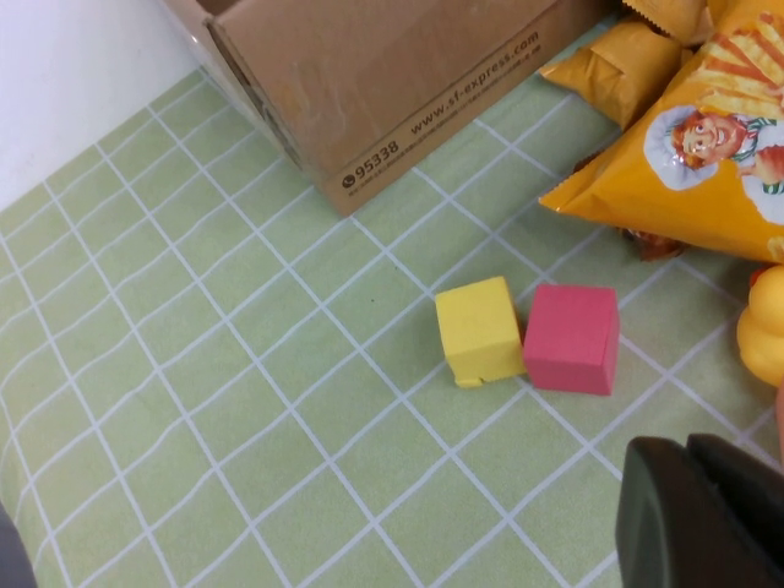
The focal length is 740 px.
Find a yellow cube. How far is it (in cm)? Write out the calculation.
Position in the image: (478, 317)
Opposite edges: (468, 285), (492, 380)
Size in the image = √((492 - 468)² + (380 - 285)²) = 98 px
Actual size ≈ 4.8 cm
Depth = focal length · actual size / size in the image = 740 · 4.8 / 98 = 36.2 cm
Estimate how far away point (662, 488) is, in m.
0.092
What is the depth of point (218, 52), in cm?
33.9
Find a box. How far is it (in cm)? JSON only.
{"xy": [358, 86], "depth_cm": 37.8}
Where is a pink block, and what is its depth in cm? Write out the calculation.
Position in the image: (572, 333)
Opposite edges: (567, 389), (576, 285)
Size in the image = √((576 - 567)² + (389 - 285)²) = 104 px
Actual size ≈ 4.8 cm
Depth = focal length · actual size / size in the image = 740 · 4.8 / 104 = 34.2 cm
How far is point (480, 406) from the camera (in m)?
0.359
